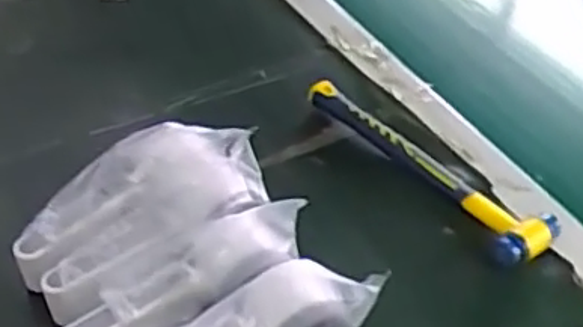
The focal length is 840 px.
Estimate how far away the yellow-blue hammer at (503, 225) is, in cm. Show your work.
Opposite edges: (310, 101), (550, 247)
True size parallel to the image plane ≈ 22.6 cm
Apparent size = √((550 - 310)² + (247 - 101)²) = 281 px
Depth = focal length × true size / apparent size = 840 × 22.6 / 281 = 67.6 cm
